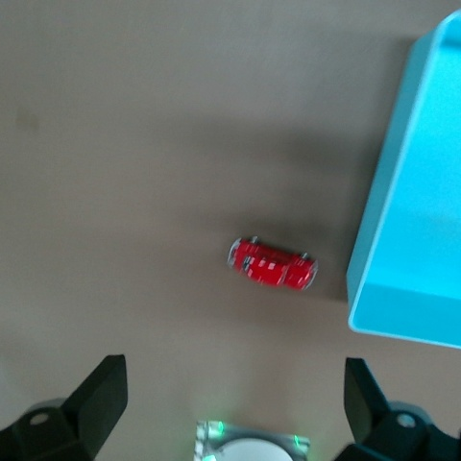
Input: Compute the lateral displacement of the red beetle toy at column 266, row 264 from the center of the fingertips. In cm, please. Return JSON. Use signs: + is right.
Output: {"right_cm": 1.7}
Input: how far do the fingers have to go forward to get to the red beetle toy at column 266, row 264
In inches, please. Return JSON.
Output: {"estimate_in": 11.6}
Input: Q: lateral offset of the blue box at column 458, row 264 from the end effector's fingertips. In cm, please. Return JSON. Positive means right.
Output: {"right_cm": 27.0}
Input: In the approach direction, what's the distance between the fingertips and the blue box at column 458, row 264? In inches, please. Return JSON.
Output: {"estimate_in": 12.6}
